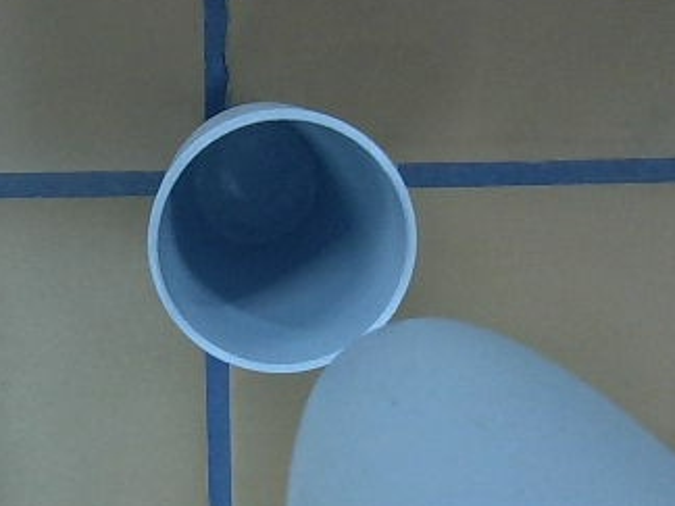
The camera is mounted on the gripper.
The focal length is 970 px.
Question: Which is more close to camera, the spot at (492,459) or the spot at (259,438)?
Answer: the spot at (492,459)

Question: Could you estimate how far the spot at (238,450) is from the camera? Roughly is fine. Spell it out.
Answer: forty-one centimetres

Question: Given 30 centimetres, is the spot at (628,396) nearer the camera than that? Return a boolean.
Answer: false

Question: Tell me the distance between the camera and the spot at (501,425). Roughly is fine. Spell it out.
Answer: fifteen centimetres

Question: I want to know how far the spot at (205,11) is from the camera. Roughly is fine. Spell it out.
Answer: thirty-six centimetres

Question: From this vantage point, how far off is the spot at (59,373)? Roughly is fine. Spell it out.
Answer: thirty-nine centimetres

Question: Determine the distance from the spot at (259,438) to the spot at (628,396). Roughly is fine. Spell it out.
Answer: sixteen centimetres

